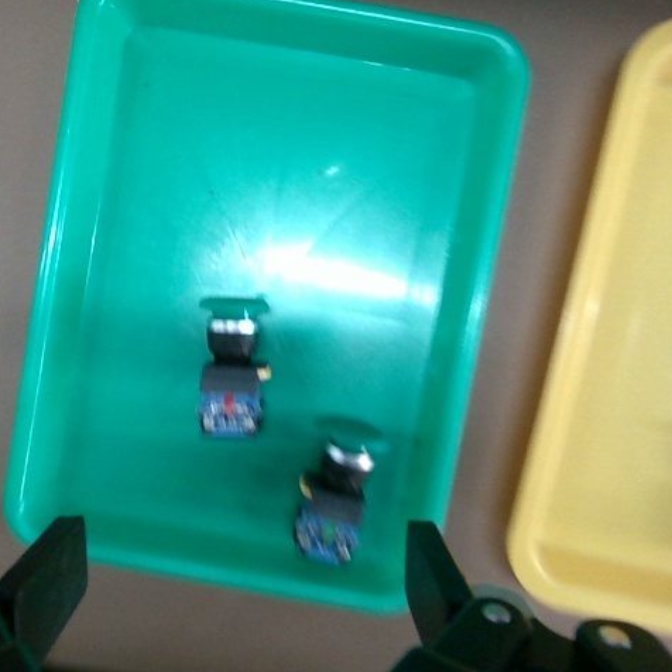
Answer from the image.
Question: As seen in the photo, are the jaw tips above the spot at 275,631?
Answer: Yes.

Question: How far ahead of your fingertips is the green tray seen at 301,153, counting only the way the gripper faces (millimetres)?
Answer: About 178 millimetres.

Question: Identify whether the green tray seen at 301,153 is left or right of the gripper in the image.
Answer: From what I can see, right.

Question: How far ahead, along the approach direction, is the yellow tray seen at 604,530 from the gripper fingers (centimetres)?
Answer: Around 15.8 centimetres forward.

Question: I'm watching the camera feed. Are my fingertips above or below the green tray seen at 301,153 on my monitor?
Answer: In the frame, the fingertips are below the green tray seen at 301,153.

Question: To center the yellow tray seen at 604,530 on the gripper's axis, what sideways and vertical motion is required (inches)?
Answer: Go 8.2 inches to the right and 3.1 inches down.

